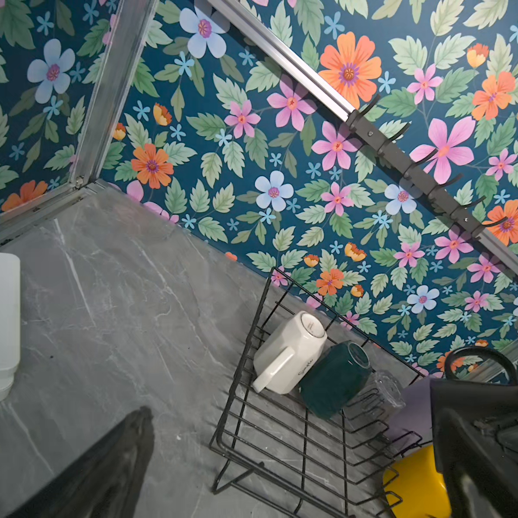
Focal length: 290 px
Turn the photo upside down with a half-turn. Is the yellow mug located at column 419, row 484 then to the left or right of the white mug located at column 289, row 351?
left
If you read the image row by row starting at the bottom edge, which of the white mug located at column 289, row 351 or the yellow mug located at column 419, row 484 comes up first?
the yellow mug
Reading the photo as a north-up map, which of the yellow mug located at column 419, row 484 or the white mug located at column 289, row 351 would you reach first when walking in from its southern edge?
the yellow mug
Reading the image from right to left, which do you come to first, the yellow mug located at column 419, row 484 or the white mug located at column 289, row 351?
the yellow mug
